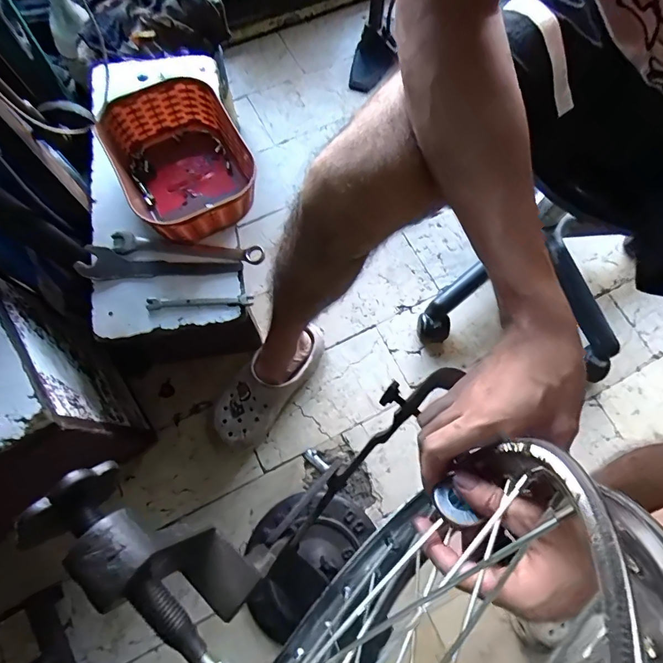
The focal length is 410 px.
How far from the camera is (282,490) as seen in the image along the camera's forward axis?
0.696 metres

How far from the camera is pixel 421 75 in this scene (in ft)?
0.900

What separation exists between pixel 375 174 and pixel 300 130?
2.289ft

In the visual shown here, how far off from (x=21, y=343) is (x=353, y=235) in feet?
1.307

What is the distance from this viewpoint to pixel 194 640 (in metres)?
0.230

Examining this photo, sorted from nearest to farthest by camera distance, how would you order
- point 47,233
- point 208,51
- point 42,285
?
point 47,233
point 42,285
point 208,51

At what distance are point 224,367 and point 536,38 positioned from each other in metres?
0.632

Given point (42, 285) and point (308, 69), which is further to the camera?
point (308, 69)

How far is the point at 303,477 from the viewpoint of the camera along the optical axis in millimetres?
704

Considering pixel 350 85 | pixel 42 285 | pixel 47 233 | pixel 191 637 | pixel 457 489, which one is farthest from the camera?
pixel 350 85

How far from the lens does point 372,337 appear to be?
2.559ft

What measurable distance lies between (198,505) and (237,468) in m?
0.083

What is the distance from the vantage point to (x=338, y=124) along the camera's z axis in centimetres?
92.0

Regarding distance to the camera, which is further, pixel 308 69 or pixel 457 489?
pixel 308 69

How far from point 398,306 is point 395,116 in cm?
51.1

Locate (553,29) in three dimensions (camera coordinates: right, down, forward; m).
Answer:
(0.179, -0.244, 0.332)

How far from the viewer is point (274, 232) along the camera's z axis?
83.4 centimetres

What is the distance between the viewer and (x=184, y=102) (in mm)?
579

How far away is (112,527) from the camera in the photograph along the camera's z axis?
0.771 ft

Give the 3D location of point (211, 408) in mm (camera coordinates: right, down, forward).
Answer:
(-210, 135, 719)

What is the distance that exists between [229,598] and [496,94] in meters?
0.426

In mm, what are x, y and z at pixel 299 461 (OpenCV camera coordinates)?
(-55, 224, 707)
